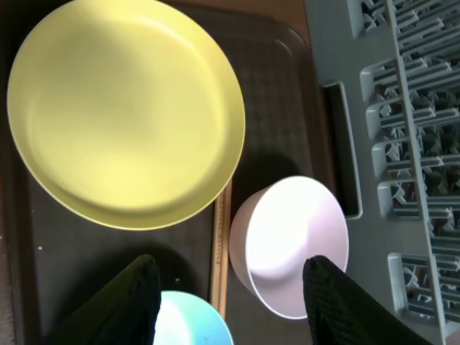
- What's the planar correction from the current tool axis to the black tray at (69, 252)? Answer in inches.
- To line the gripper up with the black tray at (69, 252) in its own frame, it should move 4.5 inches to the left and 4.1 inches down.
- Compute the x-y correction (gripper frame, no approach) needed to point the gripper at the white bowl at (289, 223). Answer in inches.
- The sideways and vertical offset from the gripper's axis to the white bowl at (289, 223) is 2.3 inches to the right and 5.9 inches down.
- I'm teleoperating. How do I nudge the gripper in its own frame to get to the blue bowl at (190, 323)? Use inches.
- The hand-frame displacement from the fingertips to the blue bowl at (190, 323) is 1.2 inches to the left, 6.7 inches down and 4.5 inches forward.
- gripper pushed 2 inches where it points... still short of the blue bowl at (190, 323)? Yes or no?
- Yes.
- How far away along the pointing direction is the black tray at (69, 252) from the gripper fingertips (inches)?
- Approx. 4.8 inches.
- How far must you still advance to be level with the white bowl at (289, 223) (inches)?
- Looks like 8.4 inches.
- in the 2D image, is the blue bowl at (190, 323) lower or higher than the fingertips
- The blue bowl at (190, 323) is lower in the 2D image.
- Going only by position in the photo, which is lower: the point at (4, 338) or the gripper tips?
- In the photo, the point at (4, 338) appears lower than the gripper tips.
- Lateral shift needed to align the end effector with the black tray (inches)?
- Probably 4.5 inches to the left.
